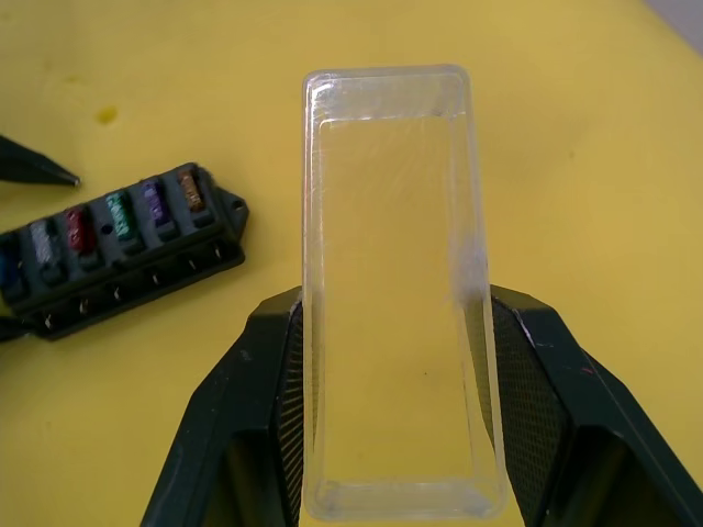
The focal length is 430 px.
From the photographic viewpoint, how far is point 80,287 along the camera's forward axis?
168mm

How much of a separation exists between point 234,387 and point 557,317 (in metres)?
0.055

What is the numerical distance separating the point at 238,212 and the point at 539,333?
0.487 feet

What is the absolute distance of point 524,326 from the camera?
0.072 meters

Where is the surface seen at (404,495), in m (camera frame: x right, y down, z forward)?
(0.011, 0.048, 0.088)

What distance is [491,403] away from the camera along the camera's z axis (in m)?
0.080

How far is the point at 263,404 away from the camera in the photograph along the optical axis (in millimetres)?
61

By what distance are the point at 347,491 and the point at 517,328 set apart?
0.167ft

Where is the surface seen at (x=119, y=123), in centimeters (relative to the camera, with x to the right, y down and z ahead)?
(-12.3, -7.4, 22.2)

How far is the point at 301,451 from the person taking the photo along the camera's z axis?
7.9 cm

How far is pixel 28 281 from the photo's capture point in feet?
0.540

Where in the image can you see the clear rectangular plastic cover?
(394, 298)

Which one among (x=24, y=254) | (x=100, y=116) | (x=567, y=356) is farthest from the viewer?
(x=100, y=116)

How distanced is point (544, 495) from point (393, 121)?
0.095 metres

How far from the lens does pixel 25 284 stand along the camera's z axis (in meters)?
0.163

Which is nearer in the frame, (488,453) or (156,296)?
(488,453)

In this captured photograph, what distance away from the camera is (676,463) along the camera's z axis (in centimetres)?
5.6

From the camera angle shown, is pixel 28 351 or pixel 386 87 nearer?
pixel 386 87
